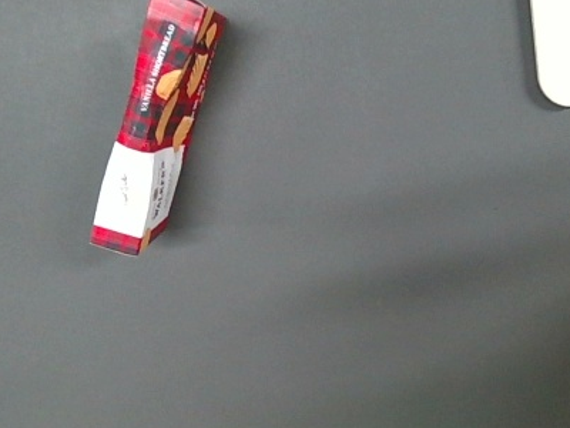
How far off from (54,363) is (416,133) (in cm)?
46.3

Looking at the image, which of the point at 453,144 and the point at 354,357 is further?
the point at 354,357

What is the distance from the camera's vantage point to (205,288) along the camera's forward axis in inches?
23.22

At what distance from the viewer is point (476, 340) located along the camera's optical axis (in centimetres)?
60.4

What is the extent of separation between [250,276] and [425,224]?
19.2cm

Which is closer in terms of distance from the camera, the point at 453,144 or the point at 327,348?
the point at 453,144

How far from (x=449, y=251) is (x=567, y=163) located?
0.481ft

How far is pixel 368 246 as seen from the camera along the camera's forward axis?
57.9cm

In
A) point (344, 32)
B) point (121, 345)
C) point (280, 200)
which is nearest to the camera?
point (344, 32)

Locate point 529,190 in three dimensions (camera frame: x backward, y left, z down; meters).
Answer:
(-0.565, -0.252, -0.024)

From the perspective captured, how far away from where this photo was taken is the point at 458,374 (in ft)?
2.017

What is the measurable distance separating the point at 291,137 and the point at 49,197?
251mm

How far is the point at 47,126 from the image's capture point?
55.1 cm

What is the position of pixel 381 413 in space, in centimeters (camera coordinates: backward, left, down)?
(-62.6, -11.3, 23.3)

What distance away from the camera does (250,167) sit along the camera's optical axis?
560 mm

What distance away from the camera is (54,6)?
20.73 inches

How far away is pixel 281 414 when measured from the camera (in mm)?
626

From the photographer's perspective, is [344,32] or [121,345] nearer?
[344,32]

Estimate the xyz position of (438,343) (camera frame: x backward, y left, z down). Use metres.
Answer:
(-0.605, -0.172, 0.145)

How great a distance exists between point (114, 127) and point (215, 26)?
142mm

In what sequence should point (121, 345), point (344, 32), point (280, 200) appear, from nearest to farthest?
point (344, 32) < point (280, 200) < point (121, 345)

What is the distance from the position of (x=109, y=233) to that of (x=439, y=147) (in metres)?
0.326

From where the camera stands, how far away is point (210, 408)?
62.5 cm
